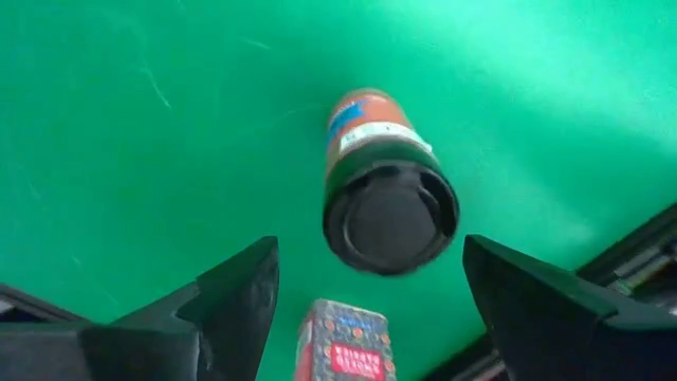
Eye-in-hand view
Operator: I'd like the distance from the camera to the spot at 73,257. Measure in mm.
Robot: 236 millimetres, roughly.
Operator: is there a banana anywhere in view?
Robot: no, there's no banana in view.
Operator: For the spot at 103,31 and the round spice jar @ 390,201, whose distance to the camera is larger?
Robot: The spot at 103,31 sits farther back.
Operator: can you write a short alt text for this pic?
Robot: a robot gripper reaches over a green surface toward a dark-capped container, with a small patterned box nearby.
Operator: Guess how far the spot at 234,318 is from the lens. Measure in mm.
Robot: The depth is 73 millimetres.
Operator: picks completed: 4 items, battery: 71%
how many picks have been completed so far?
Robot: 4 items have been picked so far.
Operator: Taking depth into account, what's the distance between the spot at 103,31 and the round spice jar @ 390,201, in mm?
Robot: Roughly 173 millimetres in a straight line.
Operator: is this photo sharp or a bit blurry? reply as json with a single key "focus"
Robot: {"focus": "a bit blurry"}
